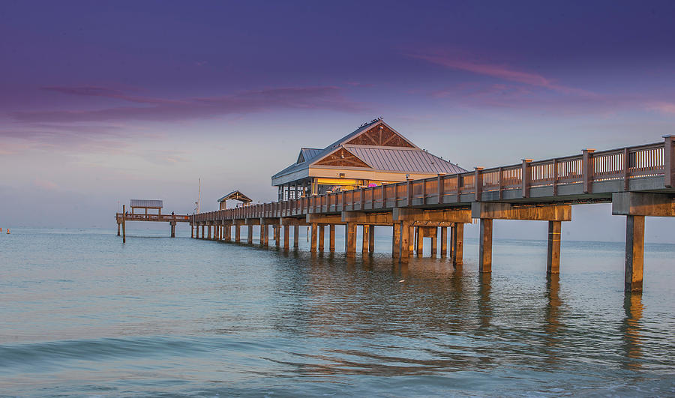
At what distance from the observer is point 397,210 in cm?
4003

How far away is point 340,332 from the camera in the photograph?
1566 cm

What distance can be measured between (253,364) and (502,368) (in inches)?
180

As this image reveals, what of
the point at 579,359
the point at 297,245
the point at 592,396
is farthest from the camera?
the point at 297,245

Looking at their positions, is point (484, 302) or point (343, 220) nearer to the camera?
point (484, 302)

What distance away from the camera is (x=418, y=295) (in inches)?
954

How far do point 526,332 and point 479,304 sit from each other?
5.62 m

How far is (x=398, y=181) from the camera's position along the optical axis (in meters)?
71.3

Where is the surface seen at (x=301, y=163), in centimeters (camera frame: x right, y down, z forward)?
(-441, -427, 7969)

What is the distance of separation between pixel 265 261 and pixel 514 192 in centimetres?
2197

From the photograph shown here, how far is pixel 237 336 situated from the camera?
1511 centimetres

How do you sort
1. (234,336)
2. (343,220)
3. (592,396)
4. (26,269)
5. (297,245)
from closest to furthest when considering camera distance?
1. (592,396)
2. (234,336)
3. (26,269)
4. (343,220)
5. (297,245)

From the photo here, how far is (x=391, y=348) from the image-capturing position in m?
13.6

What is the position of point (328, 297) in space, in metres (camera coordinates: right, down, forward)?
(-0.31, 3.51, 23.53)

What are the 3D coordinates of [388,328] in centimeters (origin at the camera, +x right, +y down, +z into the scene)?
(125, 320, 1623)

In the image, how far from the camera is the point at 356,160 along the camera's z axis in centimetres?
7056

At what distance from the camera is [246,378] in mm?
11156

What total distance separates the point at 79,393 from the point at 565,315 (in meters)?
14.2

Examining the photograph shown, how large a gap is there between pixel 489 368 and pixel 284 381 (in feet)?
12.2

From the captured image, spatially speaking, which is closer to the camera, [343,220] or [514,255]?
[343,220]

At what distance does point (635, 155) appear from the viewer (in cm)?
2206

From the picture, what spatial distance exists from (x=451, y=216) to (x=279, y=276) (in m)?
12.7

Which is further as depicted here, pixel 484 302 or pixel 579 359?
pixel 484 302
